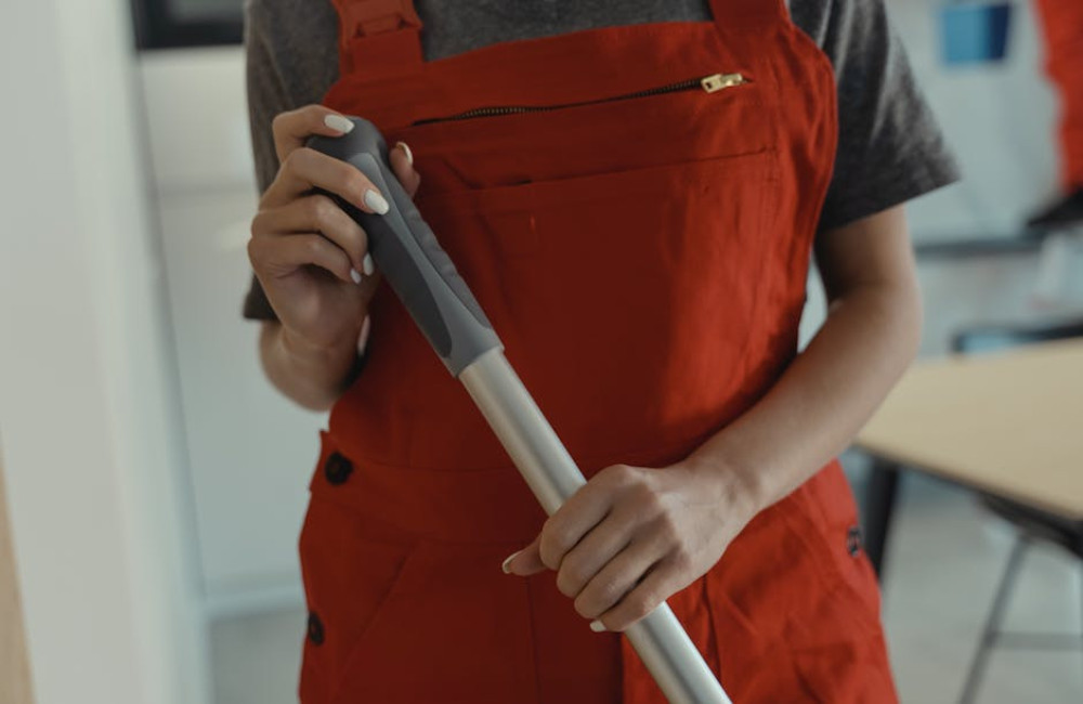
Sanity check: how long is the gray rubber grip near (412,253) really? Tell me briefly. Probably 0.141 metres.
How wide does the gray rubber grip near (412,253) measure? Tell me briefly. About 0.034 metres across.
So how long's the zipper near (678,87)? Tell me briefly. Somewhere around 0.198 metres.
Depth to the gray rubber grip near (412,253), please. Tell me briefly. Depth: 0.996 metres.
